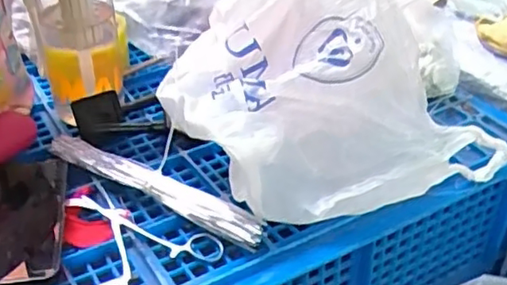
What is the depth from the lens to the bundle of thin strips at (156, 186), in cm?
57.1
